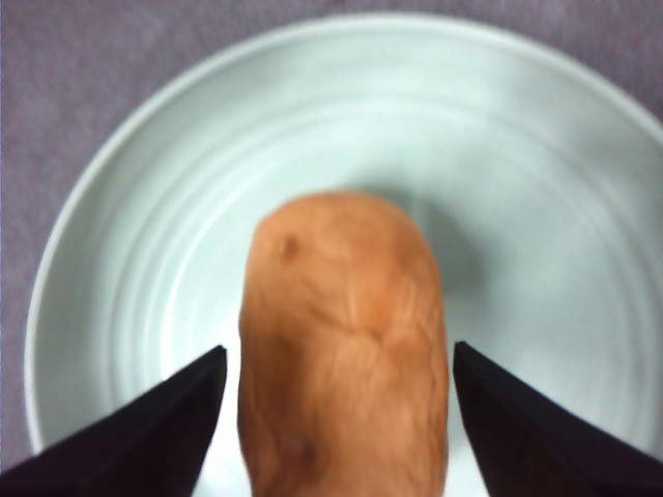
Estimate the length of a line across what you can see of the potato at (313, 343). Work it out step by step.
Physical span ≈ 4.7 cm
Opposite edges: (241, 343), (445, 343)
Span in pixels = 445 − 241 = 204 px
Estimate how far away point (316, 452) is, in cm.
9.7
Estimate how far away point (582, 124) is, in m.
0.127
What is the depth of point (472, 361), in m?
0.114
